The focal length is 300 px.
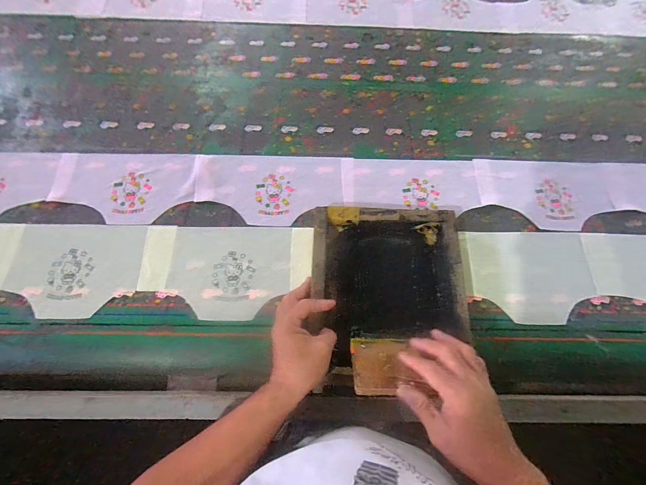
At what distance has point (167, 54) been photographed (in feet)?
2.39

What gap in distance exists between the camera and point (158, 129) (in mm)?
639

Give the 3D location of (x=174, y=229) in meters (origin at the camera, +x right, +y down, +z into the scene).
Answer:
(-0.279, -0.025, 0.558)

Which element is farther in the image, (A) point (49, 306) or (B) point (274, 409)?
(A) point (49, 306)

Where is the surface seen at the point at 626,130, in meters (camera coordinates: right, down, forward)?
(0.690, -0.255, 0.677)

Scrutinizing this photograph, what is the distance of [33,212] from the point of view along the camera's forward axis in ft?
1.93

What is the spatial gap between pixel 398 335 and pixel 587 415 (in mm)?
332

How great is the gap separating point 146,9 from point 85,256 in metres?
0.69

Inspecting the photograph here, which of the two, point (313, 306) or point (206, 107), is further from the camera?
point (206, 107)

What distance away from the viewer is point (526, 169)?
61.8cm

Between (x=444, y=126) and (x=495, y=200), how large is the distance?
201 mm

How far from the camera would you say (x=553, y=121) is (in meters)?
0.68

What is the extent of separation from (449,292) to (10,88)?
1.06 meters

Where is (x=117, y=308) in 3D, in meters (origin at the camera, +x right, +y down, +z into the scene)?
(-0.351, 0.112, 0.507)

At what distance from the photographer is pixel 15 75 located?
70.8 centimetres

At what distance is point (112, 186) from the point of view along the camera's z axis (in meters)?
0.59

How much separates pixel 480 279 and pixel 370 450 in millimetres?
354

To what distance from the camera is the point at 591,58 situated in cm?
75.4

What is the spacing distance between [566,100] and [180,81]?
35.84 inches

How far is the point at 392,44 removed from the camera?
2.449 ft

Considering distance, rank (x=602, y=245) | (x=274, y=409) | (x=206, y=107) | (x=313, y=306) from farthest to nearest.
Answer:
(x=206, y=107), (x=602, y=245), (x=313, y=306), (x=274, y=409)

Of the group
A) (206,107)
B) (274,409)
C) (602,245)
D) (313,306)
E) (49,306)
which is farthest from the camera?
(206,107)

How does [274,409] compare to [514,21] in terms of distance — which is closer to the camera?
[274,409]
